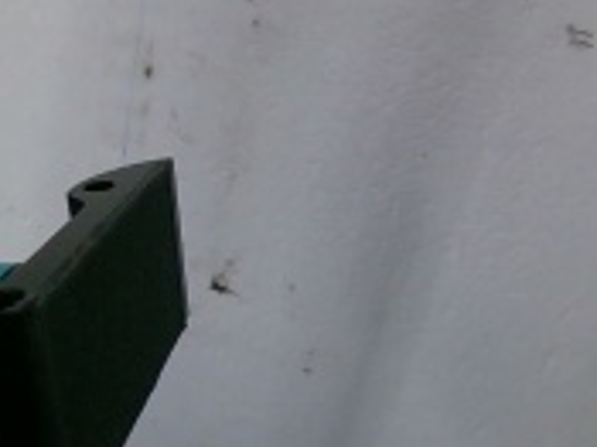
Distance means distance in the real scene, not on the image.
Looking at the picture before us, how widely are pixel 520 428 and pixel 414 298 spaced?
2.38 inches

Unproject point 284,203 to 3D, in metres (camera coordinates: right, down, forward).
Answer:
(-0.004, -0.007, 0.248)

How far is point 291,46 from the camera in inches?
9.17

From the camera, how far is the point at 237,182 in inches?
9.81

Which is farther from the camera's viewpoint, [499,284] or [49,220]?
[49,220]

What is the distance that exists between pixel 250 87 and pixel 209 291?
0.07 meters

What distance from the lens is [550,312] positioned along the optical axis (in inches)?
9.48

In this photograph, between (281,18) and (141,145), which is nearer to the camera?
(281,18)

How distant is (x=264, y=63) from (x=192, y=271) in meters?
0.08

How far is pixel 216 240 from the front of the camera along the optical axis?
10.11 inches

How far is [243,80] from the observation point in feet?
0.78

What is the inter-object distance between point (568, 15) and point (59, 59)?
16.3 centimetres

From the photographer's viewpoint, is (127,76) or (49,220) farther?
(49,220)

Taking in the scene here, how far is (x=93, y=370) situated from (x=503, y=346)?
191 millimetres

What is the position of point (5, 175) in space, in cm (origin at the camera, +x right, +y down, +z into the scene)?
(-9.9, -1.7, 26.5)

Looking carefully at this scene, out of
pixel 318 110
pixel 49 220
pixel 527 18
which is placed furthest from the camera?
pixel 49 220

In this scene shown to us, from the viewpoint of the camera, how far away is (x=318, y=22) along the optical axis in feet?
0.75

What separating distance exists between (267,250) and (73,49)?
3.59 inches

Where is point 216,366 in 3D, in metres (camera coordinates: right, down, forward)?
(-0.028, 0.051, 0.271)

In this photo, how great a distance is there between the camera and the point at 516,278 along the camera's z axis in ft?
0.79

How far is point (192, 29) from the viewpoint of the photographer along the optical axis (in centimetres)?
23.7

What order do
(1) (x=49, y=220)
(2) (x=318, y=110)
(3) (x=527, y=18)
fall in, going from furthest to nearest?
(1) (x=49, y=220) → (2) (x=318, y=110) → (3) (x=527, y=18)

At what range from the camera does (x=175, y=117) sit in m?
0.25
